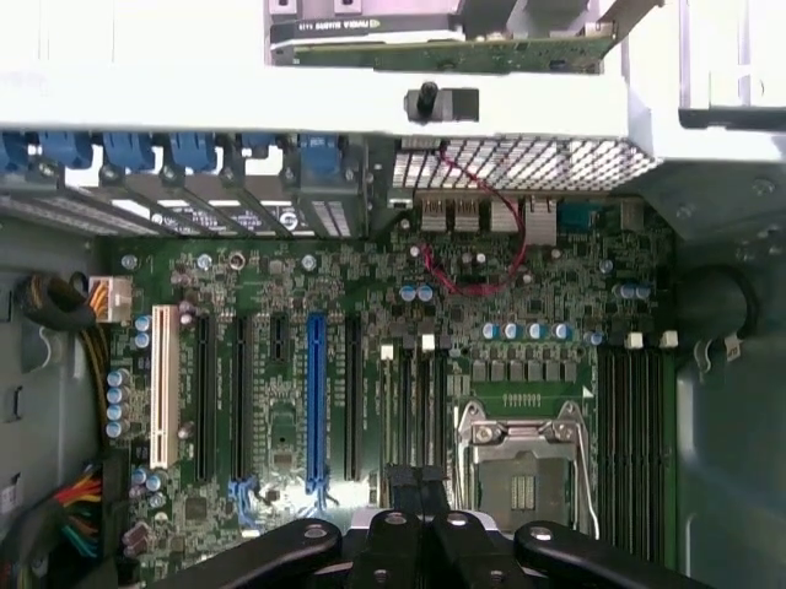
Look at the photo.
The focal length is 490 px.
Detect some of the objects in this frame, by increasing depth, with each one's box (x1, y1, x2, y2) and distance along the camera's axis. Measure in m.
multicolored cable bundle: [54, 471, 102, 558]; 0.236 m
green motherboard: [104, 206, 674, 582]; 0.267 m
red wire: [421, 151, 526, 297]; 0.275 m

